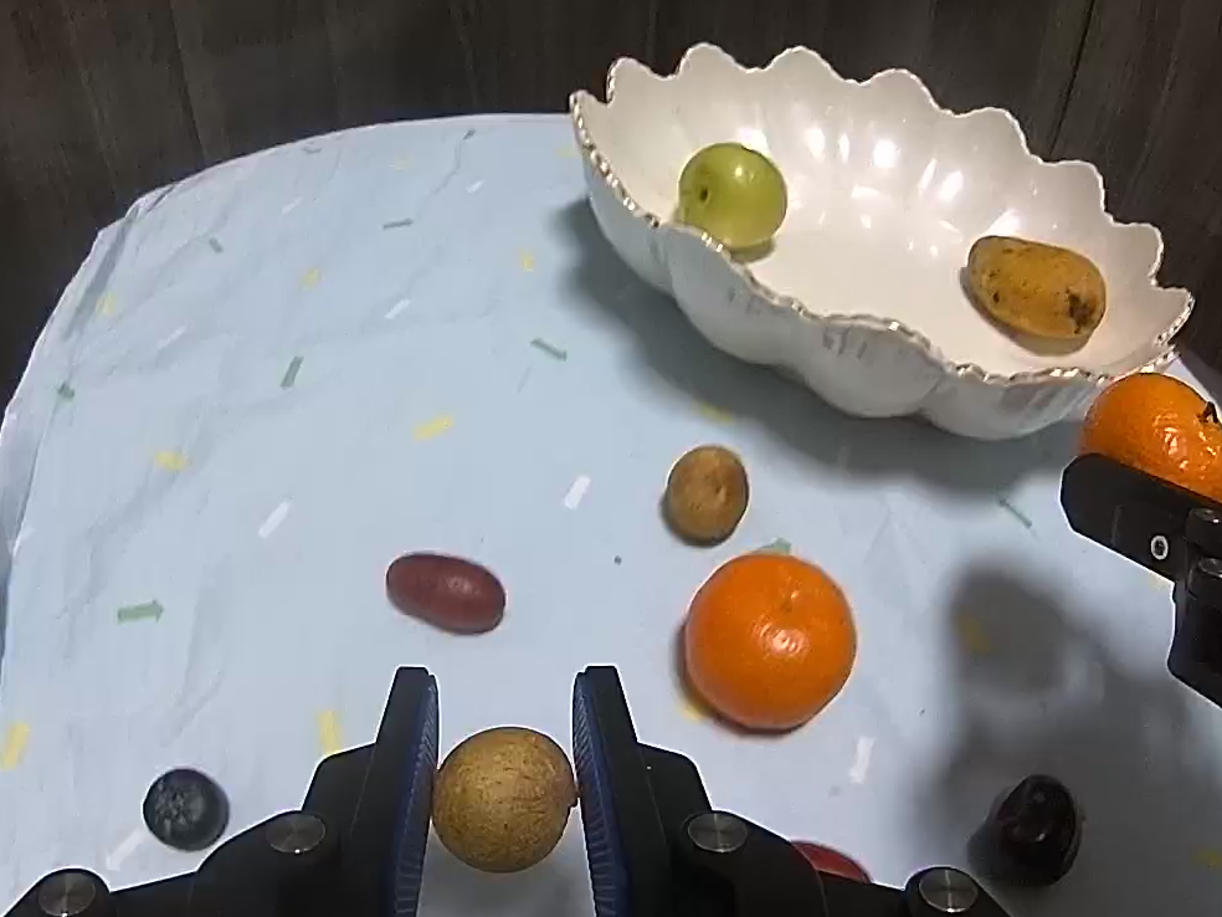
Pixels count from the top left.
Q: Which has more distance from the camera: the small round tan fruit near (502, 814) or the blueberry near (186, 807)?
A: the blueberry
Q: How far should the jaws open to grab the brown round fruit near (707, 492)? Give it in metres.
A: 0.026 metres
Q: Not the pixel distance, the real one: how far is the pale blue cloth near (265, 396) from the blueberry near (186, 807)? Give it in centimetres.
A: 15.6 centimetres
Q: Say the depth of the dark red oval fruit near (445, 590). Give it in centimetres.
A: 20.3 centimetres
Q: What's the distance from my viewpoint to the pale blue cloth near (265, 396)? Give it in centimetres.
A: 27.1 centimetres
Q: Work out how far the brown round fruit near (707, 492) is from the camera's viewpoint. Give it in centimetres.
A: 21.8 centimetres
